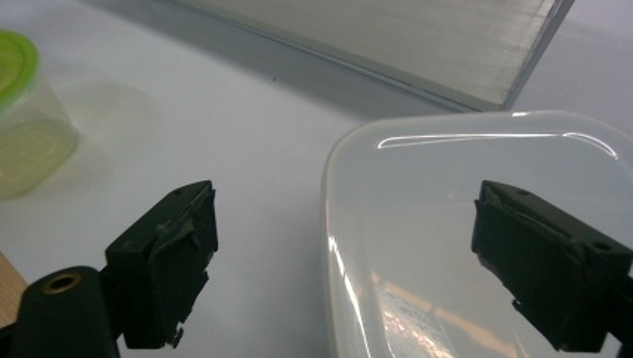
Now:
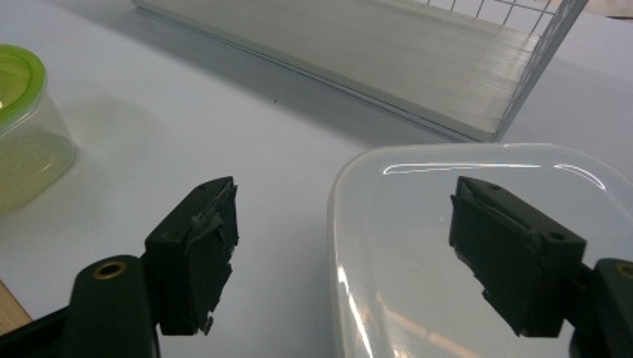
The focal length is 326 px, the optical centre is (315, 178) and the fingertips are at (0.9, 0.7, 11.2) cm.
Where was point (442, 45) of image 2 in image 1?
[449, 14]
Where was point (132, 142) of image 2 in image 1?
[131, 126]
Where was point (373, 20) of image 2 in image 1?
out of view
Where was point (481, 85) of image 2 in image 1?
[489, 55]
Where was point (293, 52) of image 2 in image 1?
[293, 28]
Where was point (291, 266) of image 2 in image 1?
[285, 250]
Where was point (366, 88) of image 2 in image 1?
[368, 62]
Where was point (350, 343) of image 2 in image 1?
[342, 331]
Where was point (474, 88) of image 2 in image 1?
[481, 58]
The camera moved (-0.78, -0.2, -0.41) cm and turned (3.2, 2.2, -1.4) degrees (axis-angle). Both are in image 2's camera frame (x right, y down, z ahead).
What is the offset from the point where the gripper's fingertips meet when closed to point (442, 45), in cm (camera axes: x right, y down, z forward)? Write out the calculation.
Same point in image 1: (449, 14)
Lens distortion: small
Corrected for the turn = (449, 14) rotated by (-3.2, -2.2, 1.4) degrees = (435, 41)
Disparity in x = 435 - 442 = -7 px, too small to triangulate
Depth by eye ≈ 28.1 cm
Right of the camera = (x - centre x) * depth / focal length = (442 - 315) * 28.1 / 326 = 10.9 cm
Down from the camera = (y - centre y) * depth / focal length = (45 - 178) * 28.1 / 326 = -11.5 cm
From the fingertips = (right, down, depth) - fingertips = (10.9, -11.5, 28.1) - (0.9, 0.7, 11.2) = (10.0, -12.2, 16.9) cm
Between the fingers? no
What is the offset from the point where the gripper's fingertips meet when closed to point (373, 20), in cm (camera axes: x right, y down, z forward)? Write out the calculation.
Same point in image 1: out of view, so can't triangulate
Depth by eye ≈ 30.9 cm
Right of the camera ≈ 5.5 cm
Down from the camera ≈ -15.2 cm
From the fingertips = (right, down, depth) - fingertips = (5.5, -15.2, 30.9) - (0.9, 0.7, 11.2) = (4.6, -15.9, 19.7) cm
Between the fingers? no
